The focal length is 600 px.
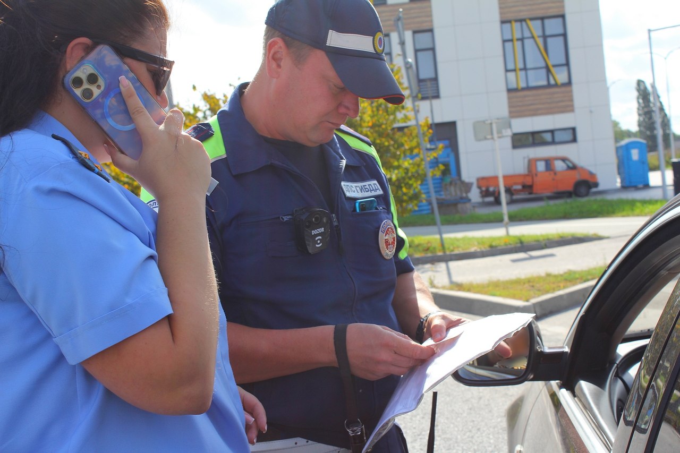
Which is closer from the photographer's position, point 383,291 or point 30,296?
point 30,296

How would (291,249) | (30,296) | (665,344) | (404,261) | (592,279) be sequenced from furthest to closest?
(592,279), (404,261), (291,249), (665,344), (30,296)

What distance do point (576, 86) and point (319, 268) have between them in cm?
2801

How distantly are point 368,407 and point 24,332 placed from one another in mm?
1184

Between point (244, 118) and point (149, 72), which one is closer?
point (149, 72)

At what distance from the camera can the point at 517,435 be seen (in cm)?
216

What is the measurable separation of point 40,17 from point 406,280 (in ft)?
5.08

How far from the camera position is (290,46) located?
75.9 inches

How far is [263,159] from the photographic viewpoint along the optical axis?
190cm

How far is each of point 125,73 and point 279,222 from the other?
73cm

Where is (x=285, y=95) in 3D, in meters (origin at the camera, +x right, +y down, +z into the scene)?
(-0.18, -0.42, 1.95)

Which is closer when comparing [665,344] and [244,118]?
[665,344]

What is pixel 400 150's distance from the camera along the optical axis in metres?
11.8

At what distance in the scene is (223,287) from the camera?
1.83m

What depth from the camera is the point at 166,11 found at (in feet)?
4.35

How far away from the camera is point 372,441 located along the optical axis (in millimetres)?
1582

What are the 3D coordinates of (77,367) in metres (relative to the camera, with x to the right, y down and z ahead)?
(-0.45, 0.24, 1.04)

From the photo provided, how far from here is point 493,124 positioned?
10969mm

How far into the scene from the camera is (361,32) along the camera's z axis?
6.26ft

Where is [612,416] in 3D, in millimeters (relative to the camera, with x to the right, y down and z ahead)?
(751, 523, 1661)

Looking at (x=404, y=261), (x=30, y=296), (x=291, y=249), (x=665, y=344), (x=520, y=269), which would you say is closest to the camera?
(x=30, y=296)

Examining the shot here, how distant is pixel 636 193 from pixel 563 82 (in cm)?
610

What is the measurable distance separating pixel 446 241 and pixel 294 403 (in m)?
10.9
